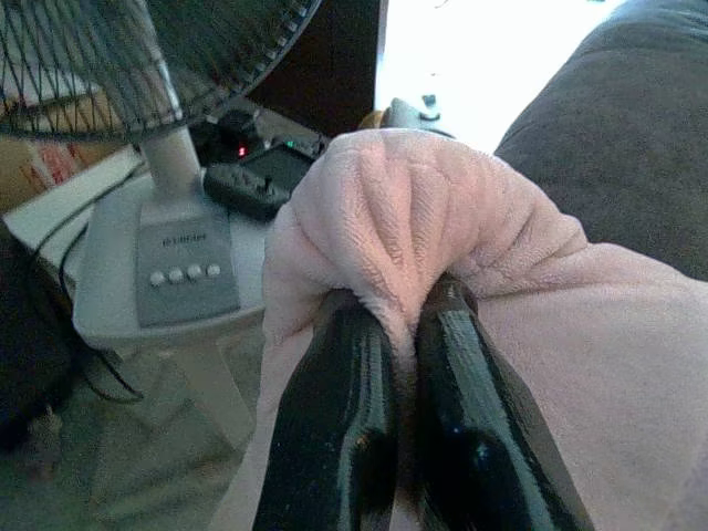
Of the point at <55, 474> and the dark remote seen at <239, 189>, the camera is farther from the point at <55, 474>.
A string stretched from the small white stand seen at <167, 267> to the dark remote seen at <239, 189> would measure 11.5 centimetres.
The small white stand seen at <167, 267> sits 47.1 centimetres from the camera.
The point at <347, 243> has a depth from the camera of 7.6 centimetres.
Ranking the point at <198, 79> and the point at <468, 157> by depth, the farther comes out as the point at <198, 79>.
